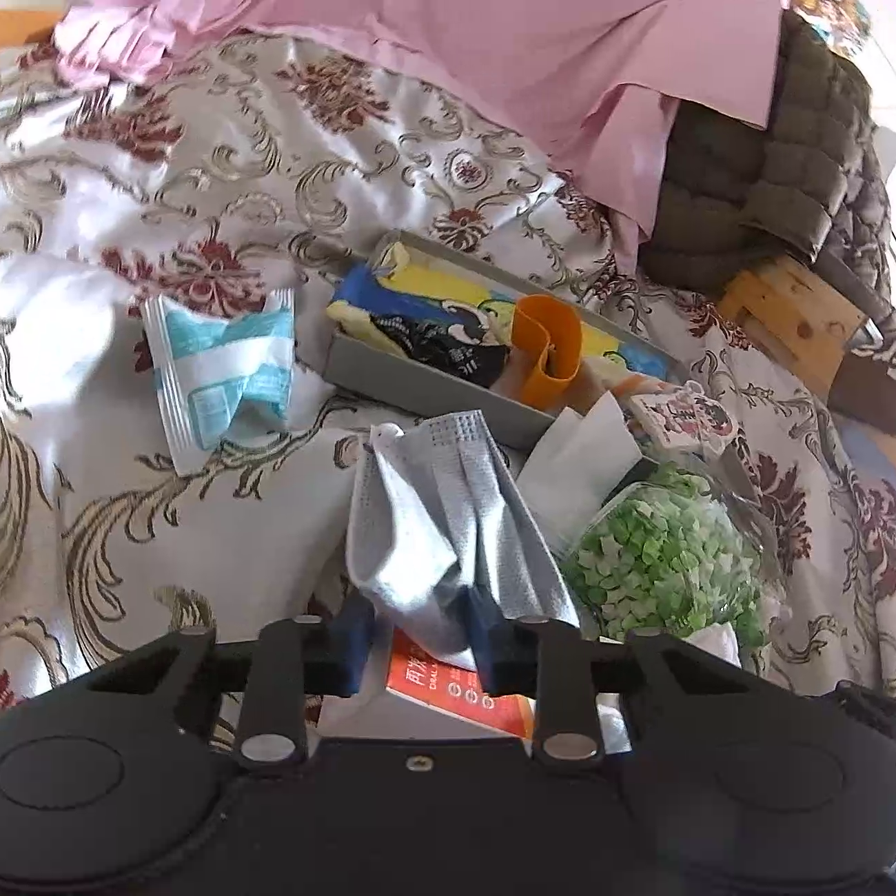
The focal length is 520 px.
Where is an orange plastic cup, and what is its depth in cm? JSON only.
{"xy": [546, 331], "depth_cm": 36.3}
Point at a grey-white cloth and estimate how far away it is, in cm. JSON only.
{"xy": [442, 524], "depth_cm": 15.2}
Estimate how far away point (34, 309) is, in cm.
16.0
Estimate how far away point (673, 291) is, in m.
0.712
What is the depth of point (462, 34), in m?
0.689
